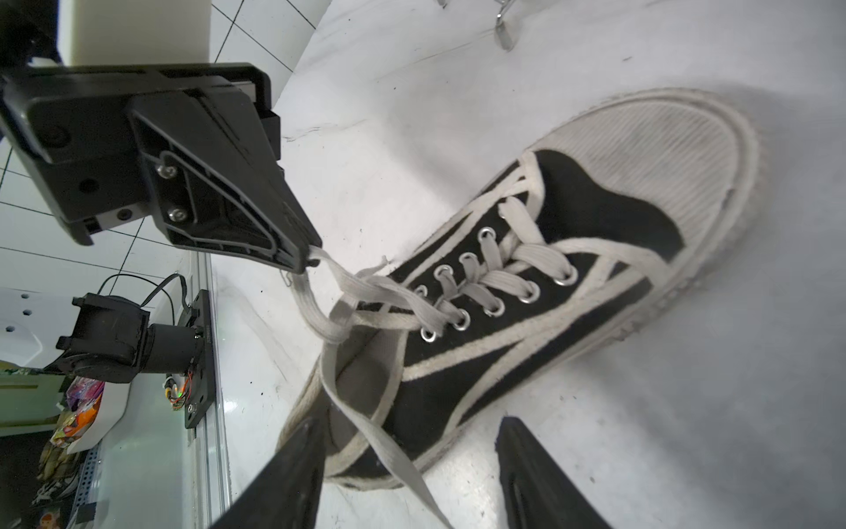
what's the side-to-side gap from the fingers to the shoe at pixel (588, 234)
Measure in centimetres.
Right: 6.9cm
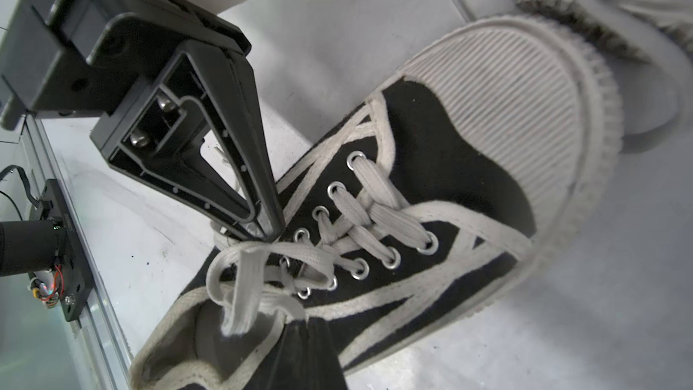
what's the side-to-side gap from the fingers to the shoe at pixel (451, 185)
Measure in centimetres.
Right: 5.6cm
